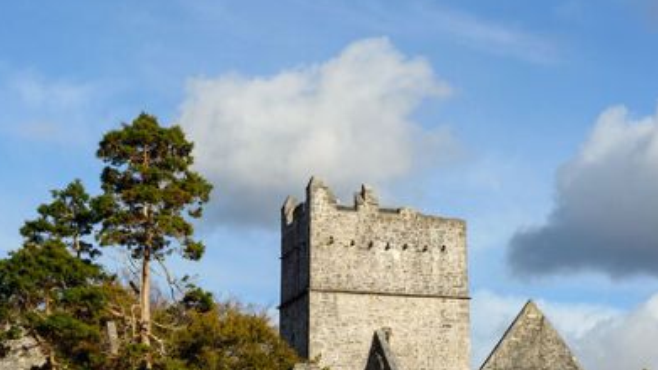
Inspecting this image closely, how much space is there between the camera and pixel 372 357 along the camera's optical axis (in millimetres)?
45448

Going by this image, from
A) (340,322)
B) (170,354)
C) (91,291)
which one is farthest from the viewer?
(340,322)

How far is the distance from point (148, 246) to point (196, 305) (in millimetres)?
1893

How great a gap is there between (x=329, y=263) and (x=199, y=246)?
28259 mm

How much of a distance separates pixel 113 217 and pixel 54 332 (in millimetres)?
3270

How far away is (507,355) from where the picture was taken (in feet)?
138

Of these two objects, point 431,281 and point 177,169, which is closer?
point 177,169

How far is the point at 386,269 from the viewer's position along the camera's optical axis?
6398 centimetres

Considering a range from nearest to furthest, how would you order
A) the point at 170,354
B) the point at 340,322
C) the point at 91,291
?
the point at 91,291
the point at 170,354
the point at 340,322

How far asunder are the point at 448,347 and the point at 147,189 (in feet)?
101

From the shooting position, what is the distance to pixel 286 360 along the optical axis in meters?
49.7

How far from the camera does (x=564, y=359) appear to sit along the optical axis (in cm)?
4252

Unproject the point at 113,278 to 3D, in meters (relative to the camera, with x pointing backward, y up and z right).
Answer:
(-35.80, -2.34, -5.39)

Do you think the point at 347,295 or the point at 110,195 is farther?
the point at 347,295

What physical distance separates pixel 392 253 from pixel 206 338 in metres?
18.9

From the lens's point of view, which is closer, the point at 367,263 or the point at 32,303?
the point at 32,303

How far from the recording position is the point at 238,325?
49120 millimetres

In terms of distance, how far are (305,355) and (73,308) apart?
94.0 ft

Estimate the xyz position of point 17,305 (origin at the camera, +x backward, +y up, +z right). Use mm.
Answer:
(-33729, -2849, -7368)

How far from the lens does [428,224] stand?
214ft

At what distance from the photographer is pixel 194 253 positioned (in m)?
35.3

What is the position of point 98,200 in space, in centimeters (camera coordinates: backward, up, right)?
(-3496, -39, -564)

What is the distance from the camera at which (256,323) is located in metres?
50.6
